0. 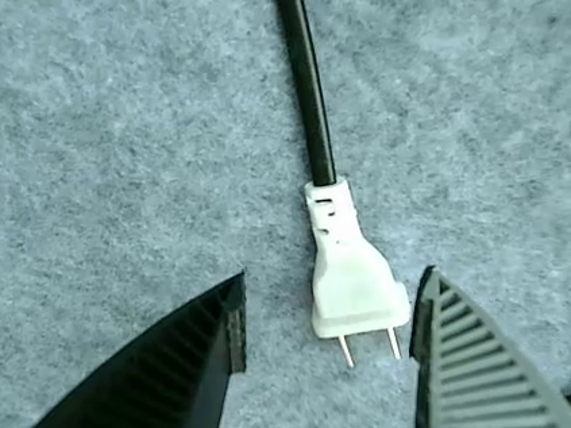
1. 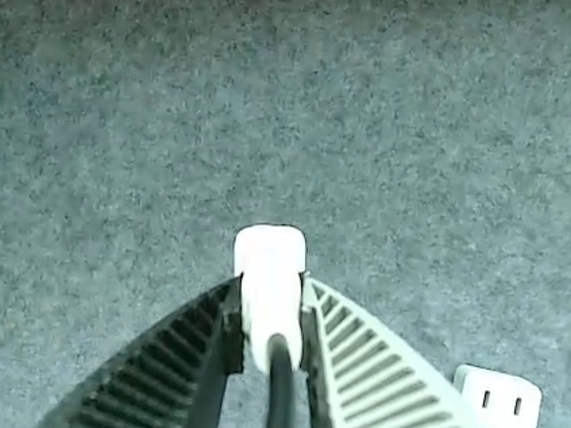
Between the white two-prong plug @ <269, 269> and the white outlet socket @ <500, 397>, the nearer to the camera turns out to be the white two-prong plug.
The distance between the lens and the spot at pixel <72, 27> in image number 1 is 28 cm.
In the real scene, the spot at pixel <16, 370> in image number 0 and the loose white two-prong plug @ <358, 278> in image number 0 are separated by 10 cm, point to point.
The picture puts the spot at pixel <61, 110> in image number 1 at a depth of 28 cm.
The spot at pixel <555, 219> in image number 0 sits 14 cm from the camera.
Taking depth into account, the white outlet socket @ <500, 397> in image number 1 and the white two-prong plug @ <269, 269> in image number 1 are 15 cm apart.
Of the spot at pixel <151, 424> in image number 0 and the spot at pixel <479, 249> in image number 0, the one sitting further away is the spot at pixel <479, 249> in image number 0.
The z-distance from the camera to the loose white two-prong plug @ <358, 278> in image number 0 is 15 cm.
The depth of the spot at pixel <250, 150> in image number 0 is 14 cm.
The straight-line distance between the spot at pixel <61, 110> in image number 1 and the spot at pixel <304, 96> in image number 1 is 11 cm.
